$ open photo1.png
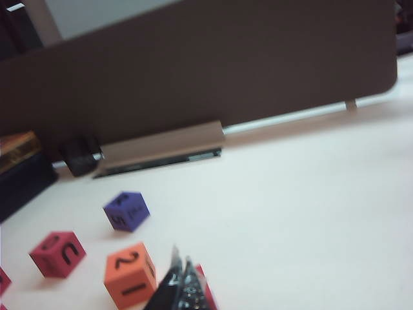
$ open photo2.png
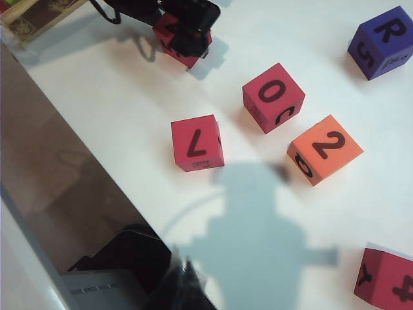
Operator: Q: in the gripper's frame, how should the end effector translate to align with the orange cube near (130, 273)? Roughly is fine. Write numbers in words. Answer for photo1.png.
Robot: Nine centimetres to the left, then twenty-three centimetres down
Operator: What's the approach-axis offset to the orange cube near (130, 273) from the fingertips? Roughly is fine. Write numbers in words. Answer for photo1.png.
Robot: Seventeen centimetres
